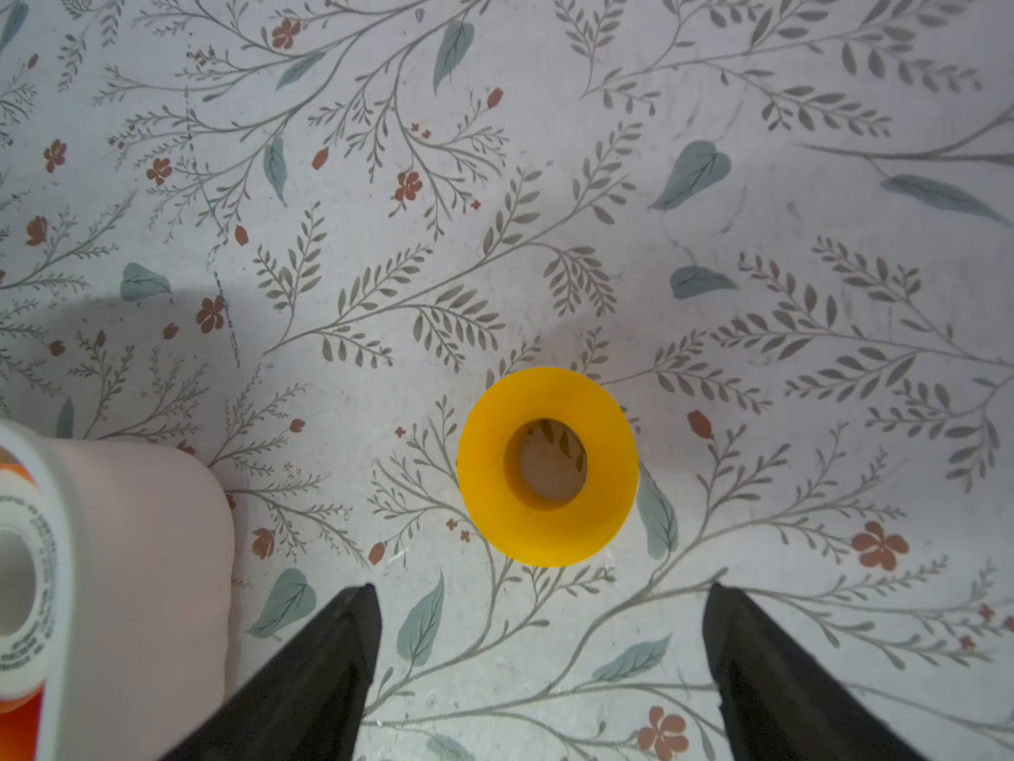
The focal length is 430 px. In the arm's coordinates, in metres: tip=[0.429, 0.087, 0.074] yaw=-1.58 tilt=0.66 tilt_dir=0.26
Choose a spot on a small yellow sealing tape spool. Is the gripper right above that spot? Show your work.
Small yellow sealing tape spool: pixel (547, 532)
Spot straight below the gripper: (565, 570)
Offset right in the image: about -0.005 m
Offset up in the image: about 0.011 m
Image right, in the arm's axes = (cos(yaw), sin(yaw)) = (cos(-1.58), sin(-1.58)) = (-0.009, -1.000)
Image up, in the arm's axes = (-sin(yaw), cos(yaw)) = (1.000, -0.009)
Move = offset right * image right + offset up * image up = -0.005 * (-0.009, -1.000) + 0.011 * (1.000, -0.009) = (0.011, 0.005) m
Goal = tip + move = (0.429, 0.087) + (0.011, 0.005) = (0.440, 0.092) m
Distance to move = sqrt(0.011^2 + 0.005^2) = 0.012 m
Lined up (within 0.02 m)? 0.012 < 0.02, so yes
